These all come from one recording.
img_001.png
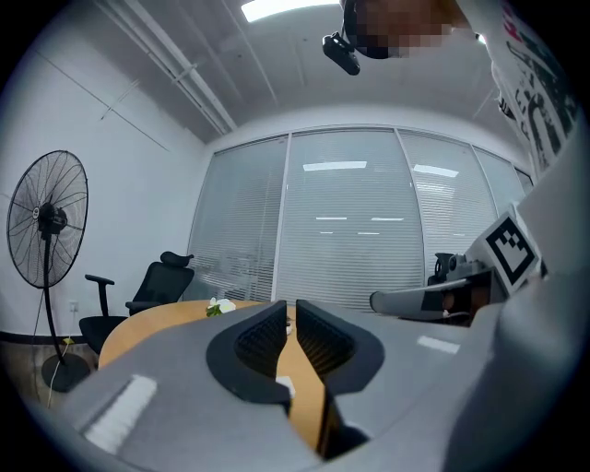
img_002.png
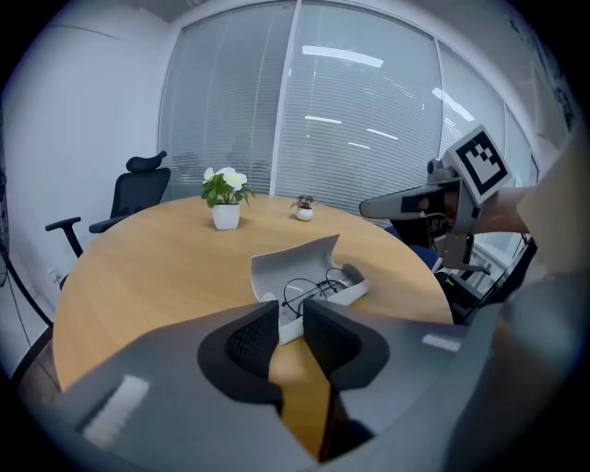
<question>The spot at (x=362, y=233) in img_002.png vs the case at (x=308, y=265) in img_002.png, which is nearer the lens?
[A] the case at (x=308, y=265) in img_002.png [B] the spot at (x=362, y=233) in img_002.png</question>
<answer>A</answer>
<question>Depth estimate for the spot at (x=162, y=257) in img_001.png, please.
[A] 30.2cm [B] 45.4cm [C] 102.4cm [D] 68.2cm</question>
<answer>C</answer>
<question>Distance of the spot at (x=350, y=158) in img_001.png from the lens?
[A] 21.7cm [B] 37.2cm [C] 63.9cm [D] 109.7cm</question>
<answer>D</answer>
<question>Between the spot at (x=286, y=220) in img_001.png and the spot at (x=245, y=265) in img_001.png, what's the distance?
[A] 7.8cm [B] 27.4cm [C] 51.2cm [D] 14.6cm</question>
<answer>C</answer>
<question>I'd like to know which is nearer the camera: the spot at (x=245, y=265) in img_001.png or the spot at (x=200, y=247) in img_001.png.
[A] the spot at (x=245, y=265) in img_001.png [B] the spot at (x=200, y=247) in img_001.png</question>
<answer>A</answer>
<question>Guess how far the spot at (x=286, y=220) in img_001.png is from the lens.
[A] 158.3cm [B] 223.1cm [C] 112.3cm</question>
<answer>C</answer>
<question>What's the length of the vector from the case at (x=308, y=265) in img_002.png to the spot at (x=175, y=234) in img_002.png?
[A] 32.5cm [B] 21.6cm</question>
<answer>A</answer>
